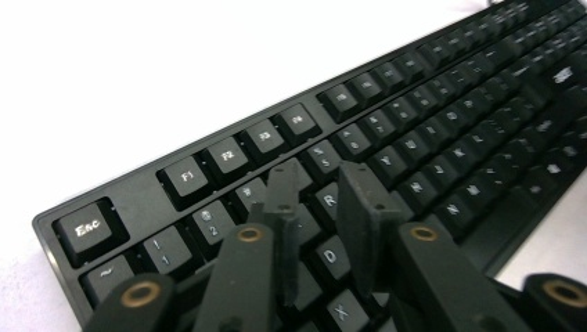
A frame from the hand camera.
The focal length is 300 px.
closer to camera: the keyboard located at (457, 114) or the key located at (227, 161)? The key.
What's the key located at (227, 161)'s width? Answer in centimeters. 1.5 centimeters.
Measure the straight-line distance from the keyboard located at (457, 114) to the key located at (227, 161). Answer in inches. 5.2 inches.
